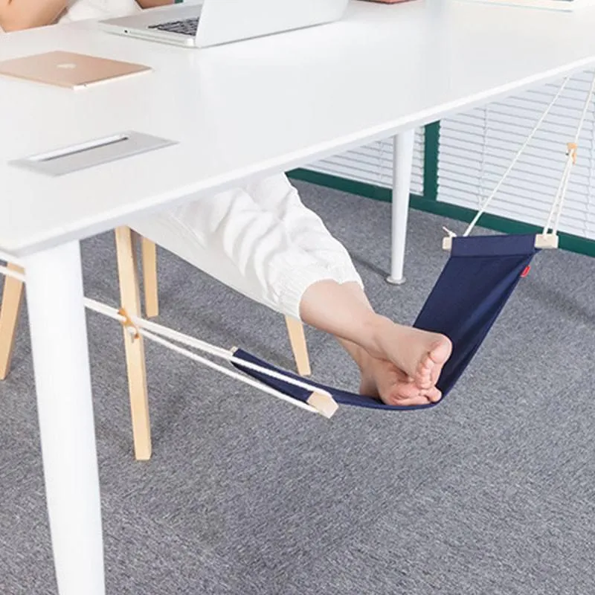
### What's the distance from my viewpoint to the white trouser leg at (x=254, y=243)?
284.0 centimetres.

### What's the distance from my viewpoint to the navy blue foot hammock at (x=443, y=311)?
292.8 centimetres.

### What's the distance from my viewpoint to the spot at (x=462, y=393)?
370.5 centimetres.

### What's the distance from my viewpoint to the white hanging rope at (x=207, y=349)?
260.1 centimetres.

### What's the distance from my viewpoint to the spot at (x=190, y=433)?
356.4 centimetres.

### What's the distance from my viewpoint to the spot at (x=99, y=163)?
233.6 centimetres.

